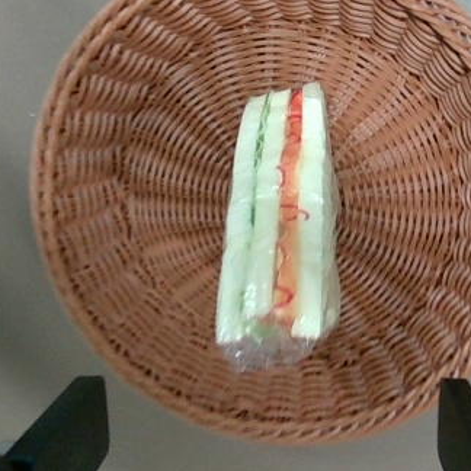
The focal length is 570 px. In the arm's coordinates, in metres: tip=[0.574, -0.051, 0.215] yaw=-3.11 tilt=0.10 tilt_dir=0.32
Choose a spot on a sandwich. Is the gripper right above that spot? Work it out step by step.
Sandwich: at (278, 230)
Going straight down, the gripper lands at: (313, 274)
Error right in the image: about -0.017 m
Error up in the image: about 0.019 m
Image right, in the arm's axes = (cos(yaw), sin(yaw)) = (cos(-3.11), sin(-3.11)) = (-1.000, -0.032)
Image up, in the arm's axes = (-sin(yaw), cos(yaw)) = (0.032, -1.000)
Move = error right * image right + error up * image up = -0.017 * (-1.000, -0.032) + 0.019 * (0.032, -1.000) = (0.018, -0.018) m
New position = tip + move = (0.574, -0.051) + (0.018, -0.018) = (0.592, -0.069) m
Distance to move = sqrt(0.018^2 + (-0.018)^2) = 0.025 m
Lined up (within 0.02 m)? 0.025 >= 0.02, so no
